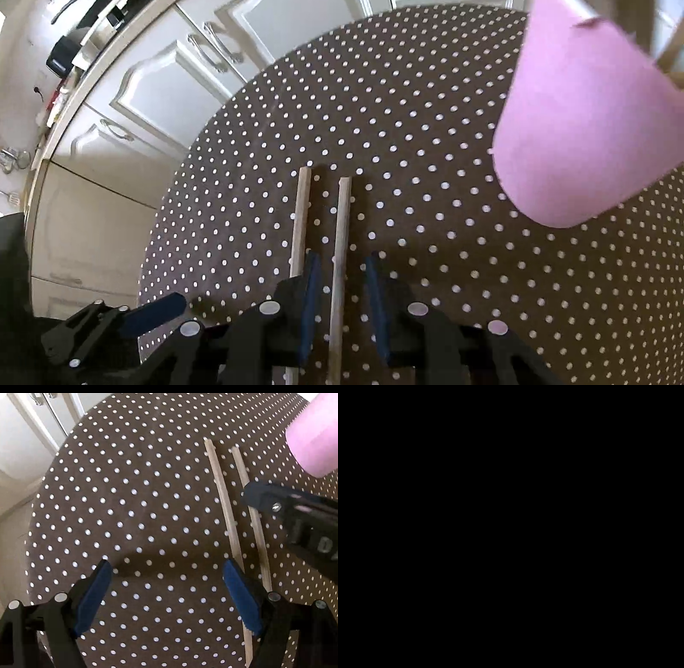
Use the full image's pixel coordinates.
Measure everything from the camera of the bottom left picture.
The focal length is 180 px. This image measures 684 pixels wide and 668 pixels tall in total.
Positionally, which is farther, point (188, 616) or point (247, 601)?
point (188, 616)

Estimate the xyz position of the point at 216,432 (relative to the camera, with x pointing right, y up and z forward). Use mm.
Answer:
(46, 93, 148)

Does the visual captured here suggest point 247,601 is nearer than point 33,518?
Yes

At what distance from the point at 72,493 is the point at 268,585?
0.175 metres

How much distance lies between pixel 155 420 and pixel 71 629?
0.170 m

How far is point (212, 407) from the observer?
0.507ft

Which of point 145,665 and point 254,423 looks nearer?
point 145,665

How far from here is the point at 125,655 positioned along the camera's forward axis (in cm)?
11.2

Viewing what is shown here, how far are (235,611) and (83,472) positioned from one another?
0.166m

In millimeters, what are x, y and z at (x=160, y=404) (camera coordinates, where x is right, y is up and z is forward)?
(-8, 126, 149)

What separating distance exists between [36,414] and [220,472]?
592 millimetres

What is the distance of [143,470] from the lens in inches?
5.31

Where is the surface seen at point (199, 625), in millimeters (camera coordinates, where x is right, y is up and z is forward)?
(23, -72, 120)

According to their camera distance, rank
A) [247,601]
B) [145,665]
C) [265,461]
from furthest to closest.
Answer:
[265,461], [145,665], [247,601]

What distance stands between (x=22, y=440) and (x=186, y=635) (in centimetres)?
71.1

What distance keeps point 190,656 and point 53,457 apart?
793mm

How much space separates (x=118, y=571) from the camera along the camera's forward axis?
122mm

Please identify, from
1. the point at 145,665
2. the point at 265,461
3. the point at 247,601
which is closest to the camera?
the point at 247,601

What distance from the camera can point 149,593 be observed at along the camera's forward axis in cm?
12.1

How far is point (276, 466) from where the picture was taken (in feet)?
0.490

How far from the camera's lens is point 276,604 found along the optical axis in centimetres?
6.8

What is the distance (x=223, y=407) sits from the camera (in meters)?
0.156

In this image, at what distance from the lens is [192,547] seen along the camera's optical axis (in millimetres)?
129
